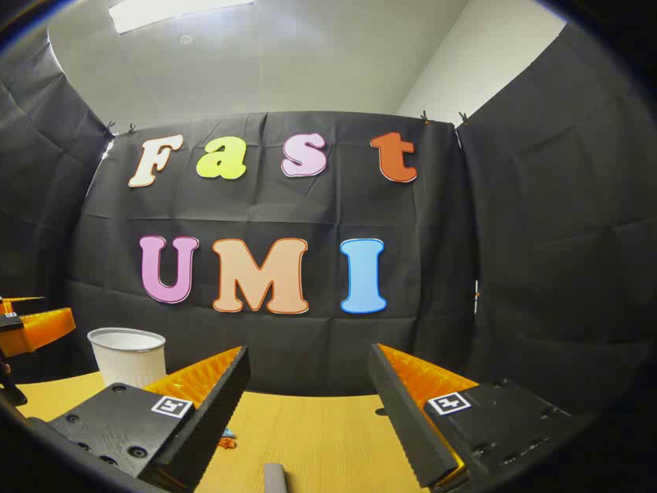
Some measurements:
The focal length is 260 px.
Operator: Along the viewing direction, how far away is point (413, 296)?
(a) 682 millimeters (b) 965 millimeters
Robot: a
Operator: Along the viewing direction, how far away is the white ribbed garbage bin at (128, 354)?
(a) 775 millimeters (b) 1600 millimeters (c) 376 millimeters (d) 3301 millimeters
Robot: c
Operator: Along the viewing direction, how far away is point (298, 272)?
(a) 656 millimeters (b) 353 millimeters
Robot: a
Operator: Along the viewing direction, how far away is point (159, 128)?
(a) 91 millimeters (b) 701 millimeters (c) 180 millimeters (d) 355 millimeters
Robot: b
